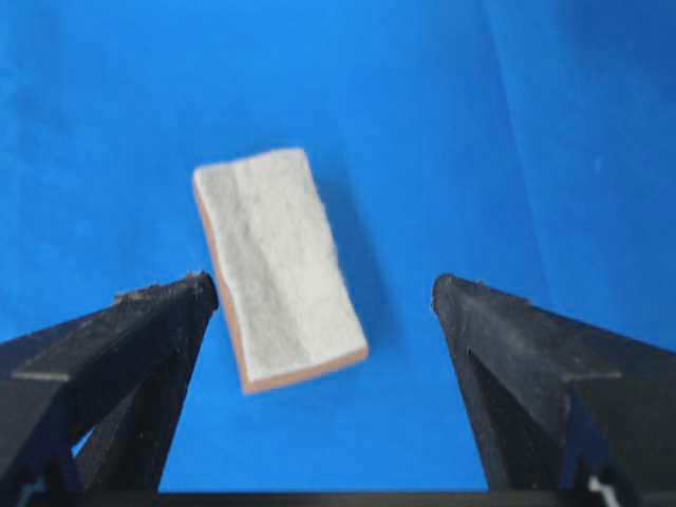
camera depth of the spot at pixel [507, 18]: 16 inches
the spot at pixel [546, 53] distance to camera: 16 inches
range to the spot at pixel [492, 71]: 16 inches
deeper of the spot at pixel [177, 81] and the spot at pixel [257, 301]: the spot at pixel [177, 81]
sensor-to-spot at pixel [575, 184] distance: 15 inches
